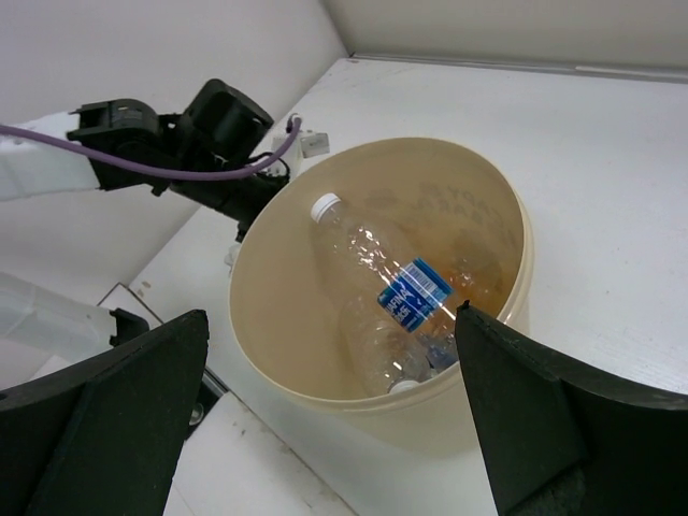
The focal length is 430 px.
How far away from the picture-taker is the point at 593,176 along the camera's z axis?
0.554m

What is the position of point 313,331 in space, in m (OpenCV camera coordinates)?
(-0.032, 0.069, 0.417)

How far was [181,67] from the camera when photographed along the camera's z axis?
0.788 metres

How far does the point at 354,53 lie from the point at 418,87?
0.299 meters

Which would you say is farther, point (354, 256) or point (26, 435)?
point (354, 256)

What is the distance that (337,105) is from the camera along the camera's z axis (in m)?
0.890

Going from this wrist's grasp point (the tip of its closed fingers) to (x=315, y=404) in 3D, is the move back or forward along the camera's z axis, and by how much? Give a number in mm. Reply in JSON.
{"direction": "forward", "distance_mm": 114}

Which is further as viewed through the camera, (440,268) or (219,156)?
(440,268)

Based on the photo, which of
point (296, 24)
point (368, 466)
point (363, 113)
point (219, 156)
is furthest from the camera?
point (296, 24)

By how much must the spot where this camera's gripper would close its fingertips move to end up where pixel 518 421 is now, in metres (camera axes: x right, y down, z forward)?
(0.043, 0.016, -0.056)

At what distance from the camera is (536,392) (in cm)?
8.4

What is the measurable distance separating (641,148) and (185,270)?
0.740m

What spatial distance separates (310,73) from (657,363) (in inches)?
34.72

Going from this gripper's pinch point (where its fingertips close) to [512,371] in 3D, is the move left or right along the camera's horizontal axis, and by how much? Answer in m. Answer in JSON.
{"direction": "right", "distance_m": 0.043}

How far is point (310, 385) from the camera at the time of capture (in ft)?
1.160

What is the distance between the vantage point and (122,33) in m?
0.706

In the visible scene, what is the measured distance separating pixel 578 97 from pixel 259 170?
1.708 ft

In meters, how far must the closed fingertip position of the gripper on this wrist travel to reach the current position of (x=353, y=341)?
0.309

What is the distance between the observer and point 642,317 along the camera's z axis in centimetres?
43.8

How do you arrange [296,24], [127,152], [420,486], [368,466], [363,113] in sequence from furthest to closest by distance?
[296,24] → [363,113] → [368,466] → [420,486] → [127,152]

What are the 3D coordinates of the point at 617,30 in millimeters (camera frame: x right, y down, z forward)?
(409, -347, 633)

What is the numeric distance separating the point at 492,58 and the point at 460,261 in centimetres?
53.3

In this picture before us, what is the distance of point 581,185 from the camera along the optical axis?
0.555m

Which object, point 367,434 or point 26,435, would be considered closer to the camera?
point 26,435

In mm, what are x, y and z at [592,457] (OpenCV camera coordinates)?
(38, 30, 65)

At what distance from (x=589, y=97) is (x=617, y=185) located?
18.2cm

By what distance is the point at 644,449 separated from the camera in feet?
0.176
